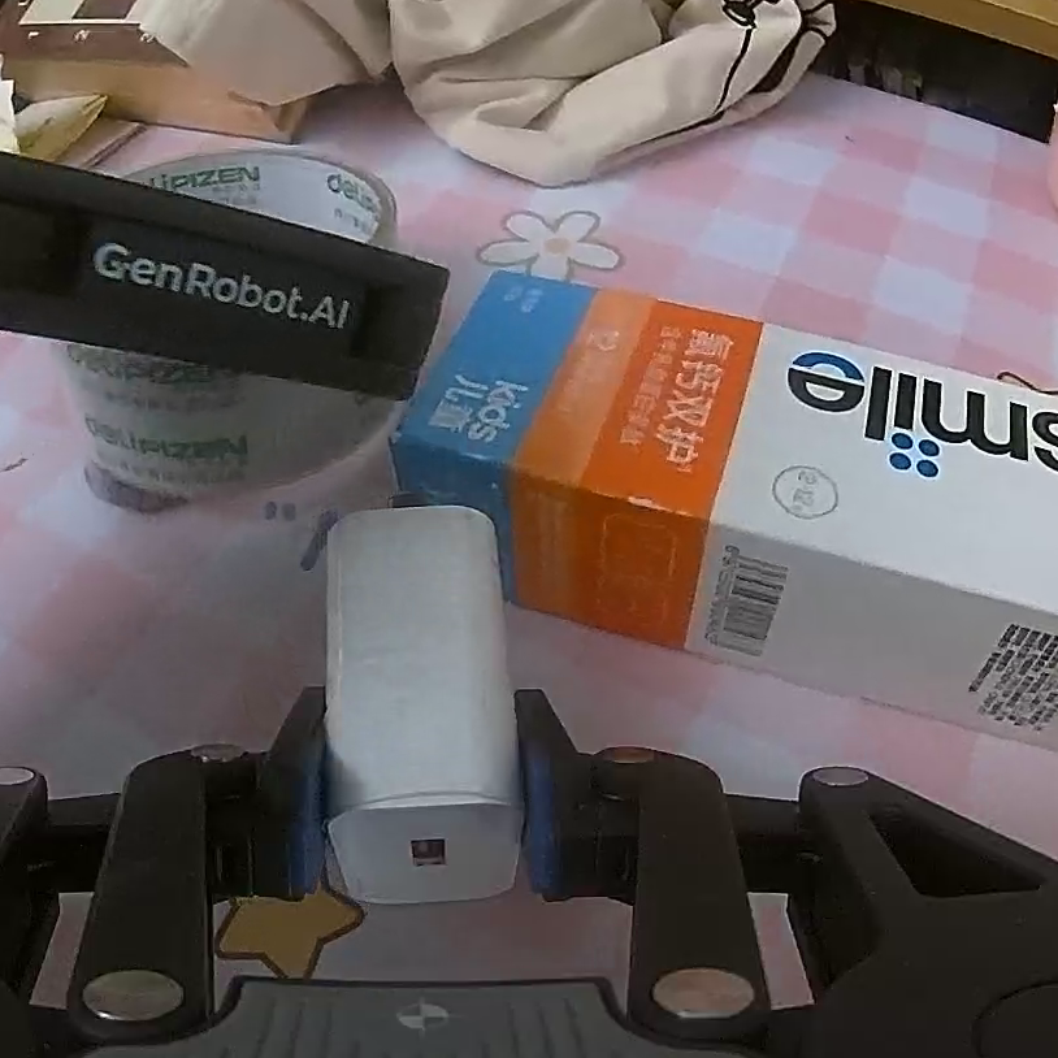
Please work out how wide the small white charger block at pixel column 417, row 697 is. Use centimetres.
For the small white charger block at pixel column 417, row 697, the width is 2.4 cm.
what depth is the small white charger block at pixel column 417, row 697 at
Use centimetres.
Looking through the camera, the small white charger block at pixel column 417, row 697 is about 11.8 cm away.
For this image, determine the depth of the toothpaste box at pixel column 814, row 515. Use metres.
From the viewpoint of this photo, the toothpaste box at pixel column 814, row 515 is 0.147 m away.
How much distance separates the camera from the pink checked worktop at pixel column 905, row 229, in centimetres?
From the lens, the pink checked worktop at pixel column 905, row 229 is about 25.6 cm away.
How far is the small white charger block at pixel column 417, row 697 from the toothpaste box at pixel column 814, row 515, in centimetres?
In the real scene, the small white charger block at pixel column 417, row 697 and the toothpaste box at pixel column 814, row 515 are separated by 7.3 cm, point to point.
